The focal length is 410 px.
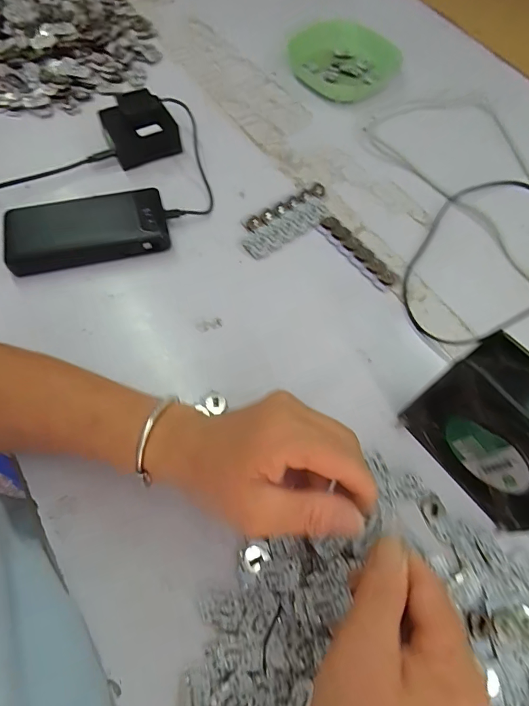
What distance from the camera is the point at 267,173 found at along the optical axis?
0.486m

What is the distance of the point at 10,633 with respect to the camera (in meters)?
0.206

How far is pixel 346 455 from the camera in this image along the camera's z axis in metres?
0.217

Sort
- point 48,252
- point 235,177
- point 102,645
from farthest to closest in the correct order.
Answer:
point 235,177
point 48,252
point 102,645

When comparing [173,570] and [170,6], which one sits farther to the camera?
[170,6]

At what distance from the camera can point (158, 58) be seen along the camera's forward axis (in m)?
0.578

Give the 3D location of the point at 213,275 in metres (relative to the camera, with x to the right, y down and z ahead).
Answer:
(-0.052, -0.079, 0.415)

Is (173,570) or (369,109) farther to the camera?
(369,109)

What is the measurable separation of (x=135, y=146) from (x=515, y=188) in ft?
1.464

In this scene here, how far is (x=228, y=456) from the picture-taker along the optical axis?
0.216 metres

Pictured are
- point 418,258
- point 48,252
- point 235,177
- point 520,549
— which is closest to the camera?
point 520,549

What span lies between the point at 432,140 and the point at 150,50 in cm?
41.4

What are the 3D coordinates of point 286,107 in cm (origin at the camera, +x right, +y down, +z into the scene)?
(2.9, -32.6, 54.0)

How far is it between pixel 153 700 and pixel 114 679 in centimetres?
2.8

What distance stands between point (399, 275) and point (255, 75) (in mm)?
378

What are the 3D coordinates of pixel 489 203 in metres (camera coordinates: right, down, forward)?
(0.258, -0.172, 0.466)

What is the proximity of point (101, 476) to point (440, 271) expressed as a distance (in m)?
0.378

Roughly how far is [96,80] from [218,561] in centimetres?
59.8

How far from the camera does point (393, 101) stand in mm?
556

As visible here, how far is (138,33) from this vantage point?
59.6cm

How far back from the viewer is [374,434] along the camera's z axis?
35.4 centimetres

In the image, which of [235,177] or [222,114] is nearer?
[235,177]

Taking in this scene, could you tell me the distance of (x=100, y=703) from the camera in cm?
24.6
